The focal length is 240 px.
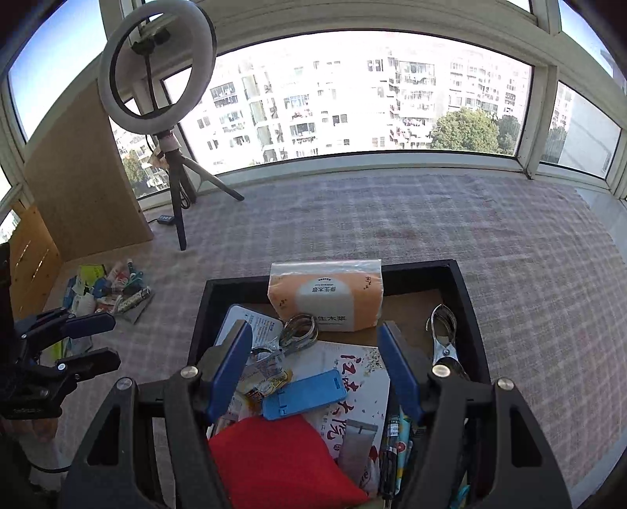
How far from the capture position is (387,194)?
0.43 m

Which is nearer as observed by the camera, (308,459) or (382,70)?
(308,459)

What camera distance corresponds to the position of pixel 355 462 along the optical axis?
14.9cm

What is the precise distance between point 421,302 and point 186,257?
0.40 metres

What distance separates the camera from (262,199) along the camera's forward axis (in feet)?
1.55

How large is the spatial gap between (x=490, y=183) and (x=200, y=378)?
1.946 ft

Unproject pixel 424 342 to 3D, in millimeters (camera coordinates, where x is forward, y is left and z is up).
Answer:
(245, -126, -93)

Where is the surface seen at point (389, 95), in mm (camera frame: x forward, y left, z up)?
(379, -148, 328)

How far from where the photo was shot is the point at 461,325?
22.2 centimetres

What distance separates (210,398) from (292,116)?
496mm

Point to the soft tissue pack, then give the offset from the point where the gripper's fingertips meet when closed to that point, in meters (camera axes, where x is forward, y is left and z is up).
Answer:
(325, 300), offset (0.089, -0.009, 0.001)

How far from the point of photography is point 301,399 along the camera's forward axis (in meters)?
0.19

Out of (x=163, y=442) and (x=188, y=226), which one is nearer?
(x=163, y=442)

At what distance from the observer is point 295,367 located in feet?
0.72

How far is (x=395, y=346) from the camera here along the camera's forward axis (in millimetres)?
91

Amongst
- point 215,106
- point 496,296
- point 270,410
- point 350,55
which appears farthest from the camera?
point 215,106

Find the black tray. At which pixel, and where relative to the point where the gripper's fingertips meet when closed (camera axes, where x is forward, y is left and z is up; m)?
[468,309], offset (0.089, -0.165, -0.016)

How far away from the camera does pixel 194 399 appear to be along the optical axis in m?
0.06

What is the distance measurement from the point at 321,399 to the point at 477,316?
222 millimetres
